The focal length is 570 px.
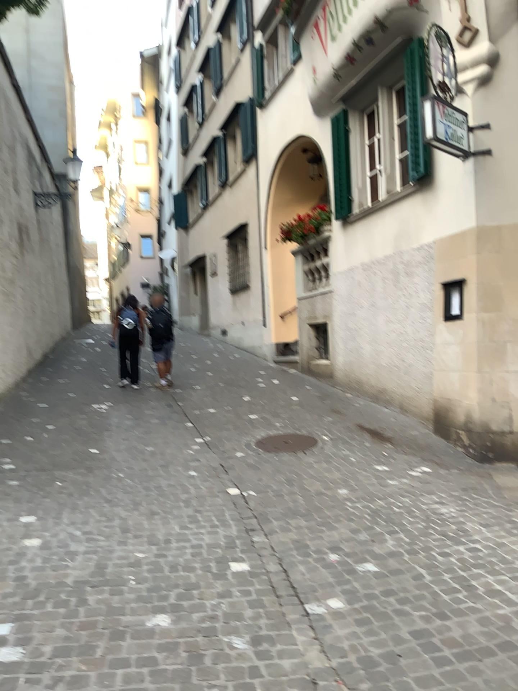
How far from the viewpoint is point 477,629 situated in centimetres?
253

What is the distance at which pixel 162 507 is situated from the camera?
167 inches

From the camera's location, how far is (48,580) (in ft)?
9.91

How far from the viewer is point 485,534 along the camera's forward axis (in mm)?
3611

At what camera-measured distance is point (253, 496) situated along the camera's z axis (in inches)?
178

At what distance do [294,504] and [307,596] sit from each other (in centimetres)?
141

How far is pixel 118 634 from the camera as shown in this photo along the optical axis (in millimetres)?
2533

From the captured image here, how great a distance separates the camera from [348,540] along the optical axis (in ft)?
11.9

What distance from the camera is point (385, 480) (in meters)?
4.82

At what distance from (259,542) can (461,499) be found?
1.67 metres

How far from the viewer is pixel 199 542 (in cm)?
360

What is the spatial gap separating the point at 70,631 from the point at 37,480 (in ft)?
8.28

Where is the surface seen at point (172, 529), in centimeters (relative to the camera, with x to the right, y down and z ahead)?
(-57, 127, 381)

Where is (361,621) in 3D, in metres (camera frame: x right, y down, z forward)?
(0.48, 1.31, 2.66)

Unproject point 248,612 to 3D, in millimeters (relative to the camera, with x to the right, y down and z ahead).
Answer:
(-46, 1323, 2760)
